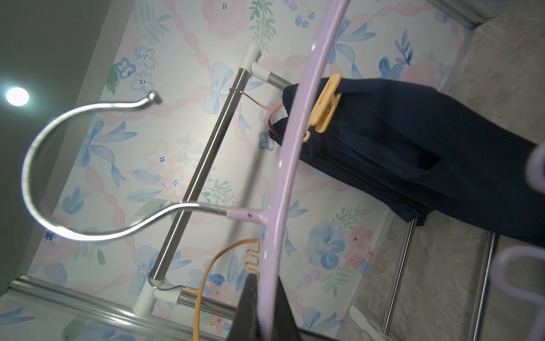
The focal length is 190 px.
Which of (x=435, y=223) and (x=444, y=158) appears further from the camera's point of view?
(x=435, y=223)

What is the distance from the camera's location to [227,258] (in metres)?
0.60

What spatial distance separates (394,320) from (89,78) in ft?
3.25

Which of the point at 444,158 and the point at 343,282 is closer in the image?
the point at 444,158

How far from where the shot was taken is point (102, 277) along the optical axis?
553mm

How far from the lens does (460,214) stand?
0.34 metres

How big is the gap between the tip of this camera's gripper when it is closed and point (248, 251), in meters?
0.54

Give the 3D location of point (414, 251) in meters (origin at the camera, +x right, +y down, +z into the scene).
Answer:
(0.383, 0.190, 0.497)

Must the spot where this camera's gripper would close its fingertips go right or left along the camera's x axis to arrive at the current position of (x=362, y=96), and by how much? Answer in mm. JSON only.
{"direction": "right", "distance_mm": 103}

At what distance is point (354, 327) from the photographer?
57.8cm

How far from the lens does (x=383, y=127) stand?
0.771 ft

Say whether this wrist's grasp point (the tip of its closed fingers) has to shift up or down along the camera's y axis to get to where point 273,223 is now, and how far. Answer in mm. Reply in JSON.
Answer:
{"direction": "up", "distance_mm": 35}

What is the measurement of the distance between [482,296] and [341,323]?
0.41 metres

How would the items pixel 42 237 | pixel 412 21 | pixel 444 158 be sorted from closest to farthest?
pixel 444 158 < pixel 42 237 < pixel 412 21

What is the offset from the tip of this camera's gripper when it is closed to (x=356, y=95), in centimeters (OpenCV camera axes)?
(9.8, -13.2, 11.6)

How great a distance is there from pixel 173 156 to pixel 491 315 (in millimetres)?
762

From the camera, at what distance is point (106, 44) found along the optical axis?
0.52 metres

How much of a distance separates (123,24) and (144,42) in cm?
6.8

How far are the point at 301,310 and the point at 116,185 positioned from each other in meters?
0.68

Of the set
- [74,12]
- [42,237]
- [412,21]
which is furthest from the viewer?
[412,21]

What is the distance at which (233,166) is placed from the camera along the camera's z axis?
583 millimetres

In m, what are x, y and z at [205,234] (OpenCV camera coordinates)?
(-0.193, 0.175, 0.586)

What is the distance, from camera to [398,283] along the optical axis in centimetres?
49.8

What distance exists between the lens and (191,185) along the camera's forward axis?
0.32 m

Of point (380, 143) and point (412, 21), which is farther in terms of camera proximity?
point (412, 21)

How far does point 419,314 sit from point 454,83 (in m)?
0.62

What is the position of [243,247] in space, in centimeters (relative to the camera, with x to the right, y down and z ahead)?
(-7.9, 21.7, 60.1)
